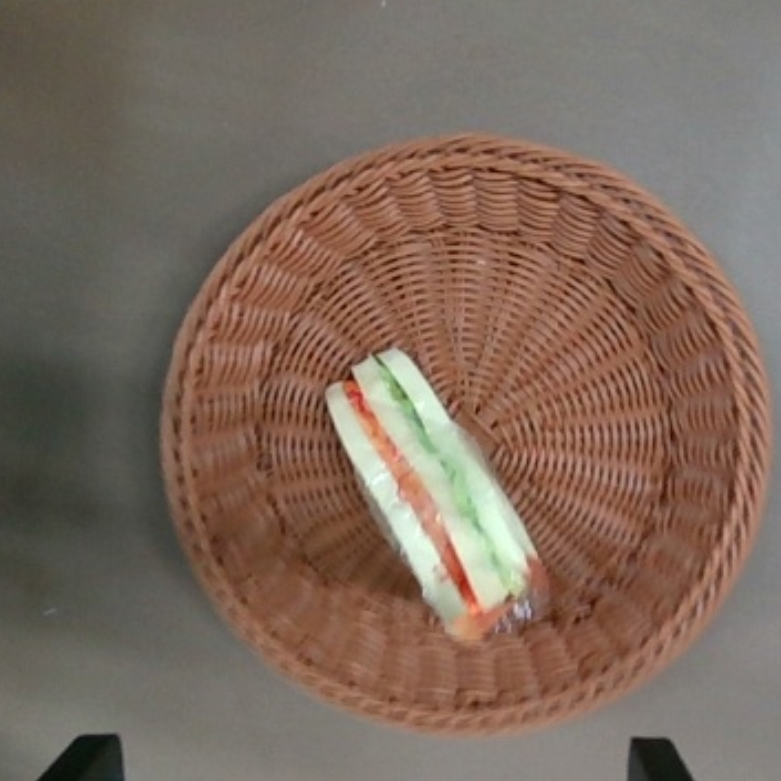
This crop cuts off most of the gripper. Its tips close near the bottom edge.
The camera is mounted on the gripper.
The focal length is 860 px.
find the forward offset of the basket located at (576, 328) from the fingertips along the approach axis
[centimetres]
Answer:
29.5 centimetres
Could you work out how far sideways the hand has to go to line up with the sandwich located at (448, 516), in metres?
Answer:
0.014 metres right
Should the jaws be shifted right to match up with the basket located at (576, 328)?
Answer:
yes
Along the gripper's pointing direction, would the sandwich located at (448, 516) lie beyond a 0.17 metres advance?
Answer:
yes
